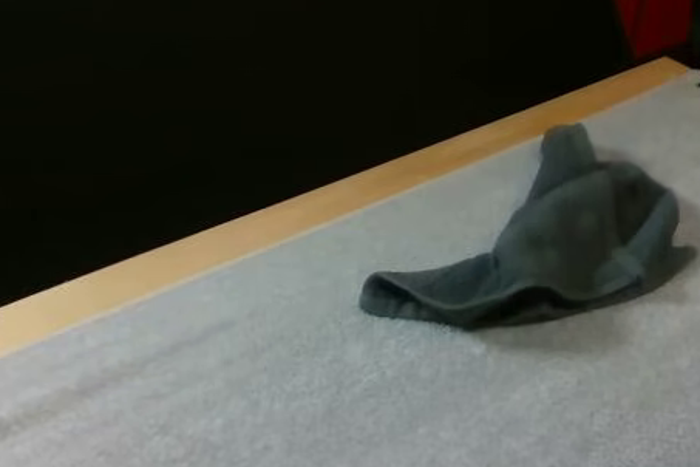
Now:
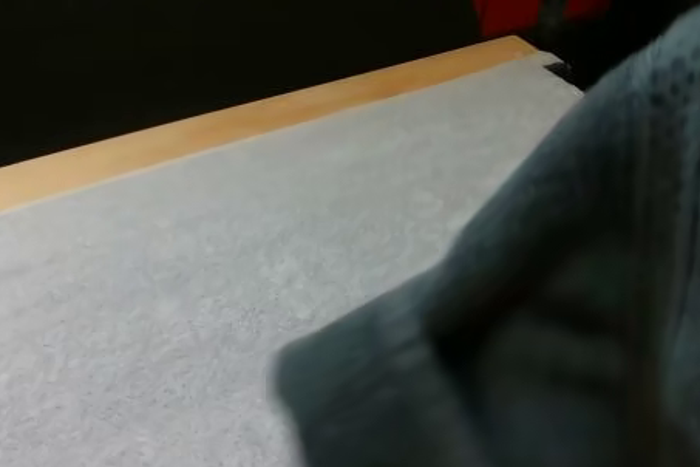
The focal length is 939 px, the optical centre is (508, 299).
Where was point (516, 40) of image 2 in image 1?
[668, 62]
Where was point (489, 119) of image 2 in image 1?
[647, 144]
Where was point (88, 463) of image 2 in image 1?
out of view
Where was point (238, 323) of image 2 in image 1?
[420, 361]
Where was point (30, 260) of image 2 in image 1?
[234, 314]
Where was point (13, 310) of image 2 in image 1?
[222, 360]
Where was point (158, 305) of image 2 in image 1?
[347, 348]
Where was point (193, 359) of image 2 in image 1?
[382, 397]
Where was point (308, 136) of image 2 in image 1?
[473, 178]
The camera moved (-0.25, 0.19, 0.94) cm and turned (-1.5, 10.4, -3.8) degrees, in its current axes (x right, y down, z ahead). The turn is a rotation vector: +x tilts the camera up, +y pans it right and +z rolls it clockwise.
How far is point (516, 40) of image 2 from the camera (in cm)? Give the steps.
Same point in image 1: (668, 62)
Lens distortion: small
Without the rotation = (668, 62) rotated by (1.5, -10.4, 3.8) degrees = (513, 45)
Shift in y = 45 − 40 = 5 px, too small to triangulate
Depth ≈ 85.8 cm
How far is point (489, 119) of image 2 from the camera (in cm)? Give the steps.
Same point in image 1: (647, 144)
Lens distortion: small
Without the rotation = (647, 144) rotated by (1.5, -10.4, 3.8) degrees = (487, 124)
Shift in y = 124 − 119 = 5 px, too small to triangulate
Depth ≈ 73.8 cm
